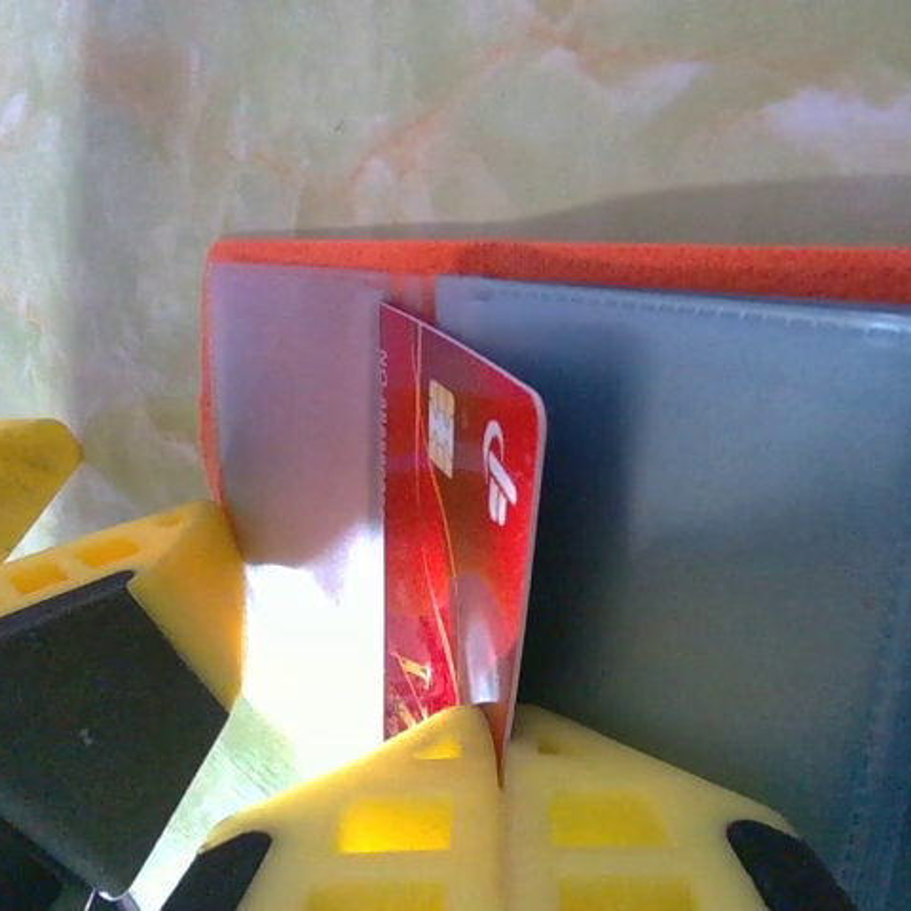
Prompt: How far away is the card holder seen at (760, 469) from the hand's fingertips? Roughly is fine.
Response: approximately 5 cm

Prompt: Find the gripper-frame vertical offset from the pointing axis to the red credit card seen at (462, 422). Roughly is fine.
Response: 4 cm up

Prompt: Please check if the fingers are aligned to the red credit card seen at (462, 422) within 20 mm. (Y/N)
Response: N

